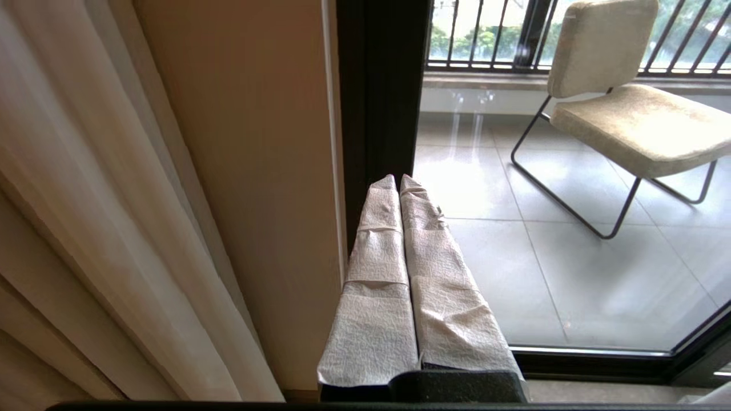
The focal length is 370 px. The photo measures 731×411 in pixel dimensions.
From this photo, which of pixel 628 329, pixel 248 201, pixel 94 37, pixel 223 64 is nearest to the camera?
pixel 94 37

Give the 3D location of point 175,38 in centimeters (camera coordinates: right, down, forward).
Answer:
(-19.6, -18.5, 37.3)

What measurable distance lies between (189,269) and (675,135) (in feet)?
5.314

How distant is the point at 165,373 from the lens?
0.588 m

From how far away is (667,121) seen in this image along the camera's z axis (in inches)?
54.73

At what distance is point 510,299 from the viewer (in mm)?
1189

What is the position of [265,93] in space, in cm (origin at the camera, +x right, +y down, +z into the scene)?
(-11.4, -14.0, 41.0)

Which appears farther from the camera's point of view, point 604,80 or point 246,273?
point 604,80

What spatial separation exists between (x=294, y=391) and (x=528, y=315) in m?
0.761

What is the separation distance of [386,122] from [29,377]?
0.618 metres

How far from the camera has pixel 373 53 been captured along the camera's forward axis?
1.649 feet

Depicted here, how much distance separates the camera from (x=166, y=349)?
471 mm

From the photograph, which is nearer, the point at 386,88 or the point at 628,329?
the point at 386,88

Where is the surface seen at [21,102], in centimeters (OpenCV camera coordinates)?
(-24.6, -8.4, 26.0)

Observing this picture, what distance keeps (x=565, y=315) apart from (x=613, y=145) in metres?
0.622

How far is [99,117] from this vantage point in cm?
30.0

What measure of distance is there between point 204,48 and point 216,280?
0.899ft

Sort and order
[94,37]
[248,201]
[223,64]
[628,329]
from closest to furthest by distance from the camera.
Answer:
[94,37] < [223,64] < [248,201] < [628,329]

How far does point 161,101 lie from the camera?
0.372 metres

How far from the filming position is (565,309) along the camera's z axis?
1.173 meters

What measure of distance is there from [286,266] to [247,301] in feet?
0.424

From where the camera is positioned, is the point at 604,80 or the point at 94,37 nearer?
the point at 94,37

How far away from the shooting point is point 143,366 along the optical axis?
1.842 feet
